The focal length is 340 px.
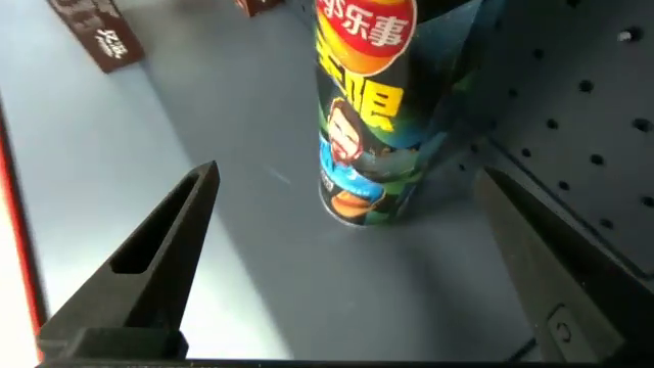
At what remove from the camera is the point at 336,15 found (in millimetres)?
105

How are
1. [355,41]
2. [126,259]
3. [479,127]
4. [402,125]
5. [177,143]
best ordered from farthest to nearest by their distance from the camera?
[177,143], [479,127], [402,125], [355,41], [126,259]

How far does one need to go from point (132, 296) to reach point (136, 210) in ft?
0.717

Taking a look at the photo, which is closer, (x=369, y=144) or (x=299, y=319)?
(x=369, y=144)

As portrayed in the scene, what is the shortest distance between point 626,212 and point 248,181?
23.4cm

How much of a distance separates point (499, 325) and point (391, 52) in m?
0.195

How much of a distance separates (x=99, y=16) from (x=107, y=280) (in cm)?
30.2

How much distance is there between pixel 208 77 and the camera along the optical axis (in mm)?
320

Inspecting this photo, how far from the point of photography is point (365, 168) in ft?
0.563

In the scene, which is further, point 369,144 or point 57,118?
point 57,118

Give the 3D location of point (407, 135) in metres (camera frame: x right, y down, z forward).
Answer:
(0.035, -0.020, 0.144)

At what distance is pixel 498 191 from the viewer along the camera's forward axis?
104 millimetres

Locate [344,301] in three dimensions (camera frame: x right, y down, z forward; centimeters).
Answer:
(1.3, 7.9, 22.5)

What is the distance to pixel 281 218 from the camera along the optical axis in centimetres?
25.4

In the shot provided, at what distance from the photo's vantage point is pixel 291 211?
0.842 ft

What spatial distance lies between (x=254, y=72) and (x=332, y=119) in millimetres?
198

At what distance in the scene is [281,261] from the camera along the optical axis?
239mm

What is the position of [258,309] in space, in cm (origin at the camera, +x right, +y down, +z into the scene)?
(-4.5, 8.5, 22.4)

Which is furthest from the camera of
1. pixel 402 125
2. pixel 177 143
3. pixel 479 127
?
pixel 177 143

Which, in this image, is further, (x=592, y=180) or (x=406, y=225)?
(x=406, y=225)

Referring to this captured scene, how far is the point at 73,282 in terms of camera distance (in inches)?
9.20

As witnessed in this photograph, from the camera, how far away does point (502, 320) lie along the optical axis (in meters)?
0.216

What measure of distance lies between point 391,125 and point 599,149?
0.103 metres
